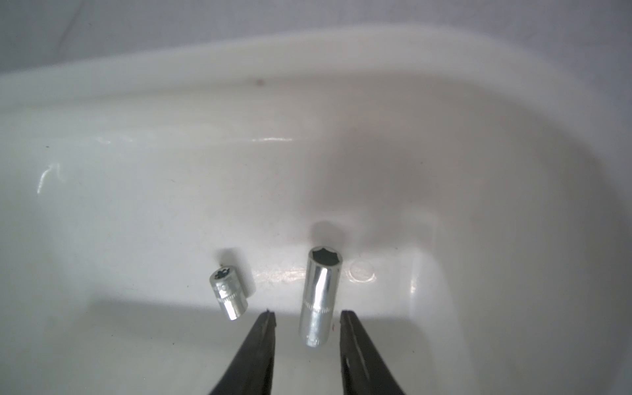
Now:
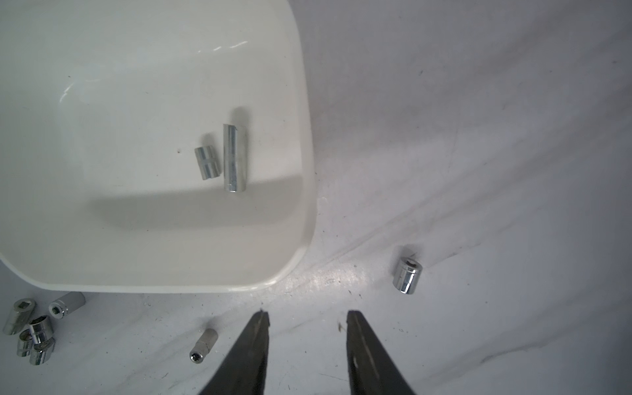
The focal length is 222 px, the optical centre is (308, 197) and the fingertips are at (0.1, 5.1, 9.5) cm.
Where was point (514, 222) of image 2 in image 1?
out of view
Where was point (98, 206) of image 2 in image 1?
[103, 307]
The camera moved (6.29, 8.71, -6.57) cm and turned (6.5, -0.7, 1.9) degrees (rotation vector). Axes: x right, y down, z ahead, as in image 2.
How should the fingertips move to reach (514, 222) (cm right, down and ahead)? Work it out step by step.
Match in image 1: out of view, so can't triangulate
Depth by eye ~ 16.0 cm
Right of the camera ~ 15.0 cm
Down from the camera ~ 1.7 cm
From the fingertips = (right, down, depth) - fingertips = (15.0, 1.7, 16.0) - (0.1, 5.1, 9.5) = (14.9, -3.4, 6.5) cm
Between the fingers? no
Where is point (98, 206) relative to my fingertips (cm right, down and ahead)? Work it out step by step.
Match in image 1: (103, 307)
Lens distortion: small
With the camera's turn undone = (103, 307) rotated by (-6.5, 0.7, -1.9) degrees = (99, 346)
Shift in y = 346 - 206 = 140 px
Pixels from centre = 346 - 197 = 149 px
Depth = (focal length * move down - pixels from centre * move ahead) / shift = (222 * 8.71 - 149 * (-6.57)) / 140 = (1933.62 - (-978.93)) / 140 = 2912.55 / 140 = 20.8 cm
Right of the camera = (x - centre x) * depth / focal length = (98 - 308) * 20.8 / 222 = -19.7 cm
Down from the camera = (y - centre y) * depth / focal length = (206 - 197) * 20.8 / 222 = 0.8 cm
From the fingertips = (right, down, depth) - fingertips = (-19.7, 0.8, 20.8) - (0.1, 5.1, 9.5) = (-19.8, -4.3, 11.3) cm
Between the fingers? no
